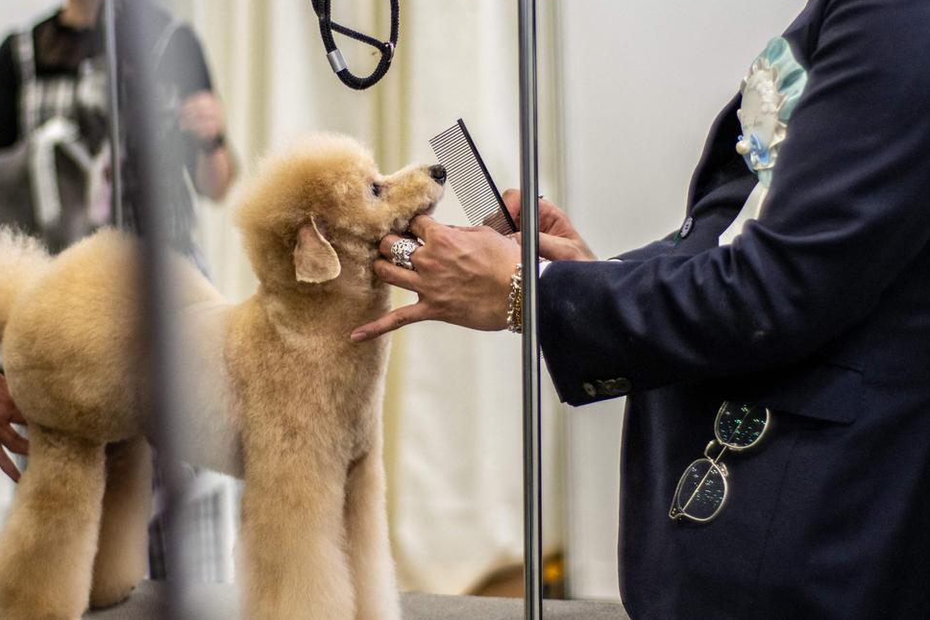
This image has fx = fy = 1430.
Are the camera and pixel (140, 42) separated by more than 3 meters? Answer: no
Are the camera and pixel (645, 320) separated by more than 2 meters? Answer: no
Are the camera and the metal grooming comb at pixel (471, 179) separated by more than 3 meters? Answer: no
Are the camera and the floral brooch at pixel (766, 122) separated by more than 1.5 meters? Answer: no
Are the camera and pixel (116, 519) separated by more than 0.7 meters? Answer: yes
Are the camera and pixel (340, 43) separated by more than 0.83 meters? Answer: yes
